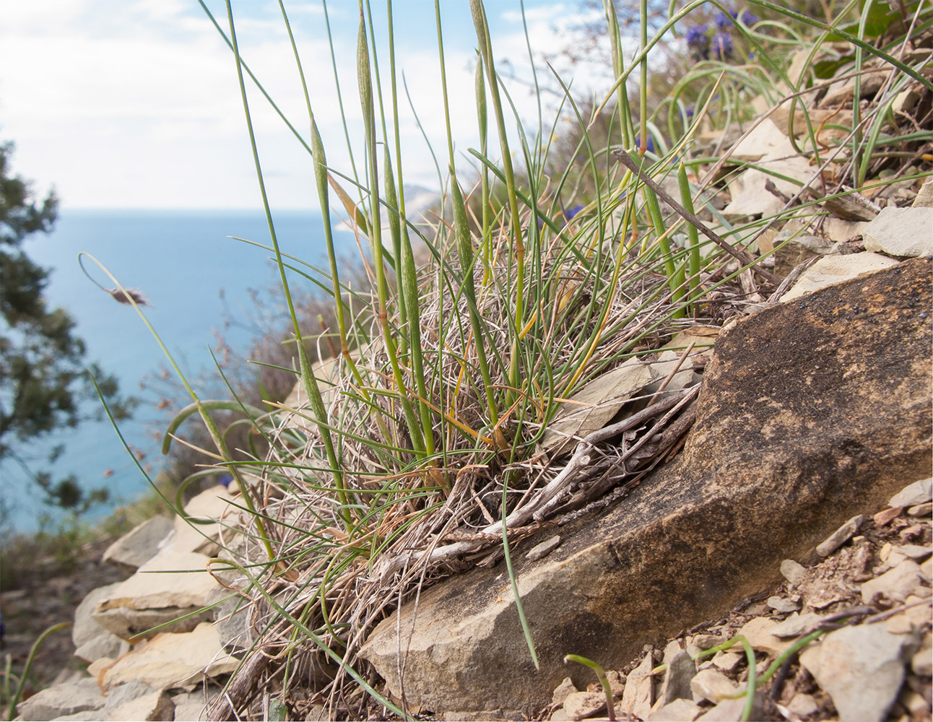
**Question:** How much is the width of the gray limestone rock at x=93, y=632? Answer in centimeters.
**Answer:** Roughly 4.1 cm

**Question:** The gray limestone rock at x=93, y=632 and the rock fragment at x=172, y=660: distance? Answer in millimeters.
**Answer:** Roughly 161 mm

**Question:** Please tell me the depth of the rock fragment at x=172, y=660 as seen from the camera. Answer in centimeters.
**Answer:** Roughly 29.9 cm

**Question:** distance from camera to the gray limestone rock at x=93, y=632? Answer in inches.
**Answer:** Roughly 16.5 in

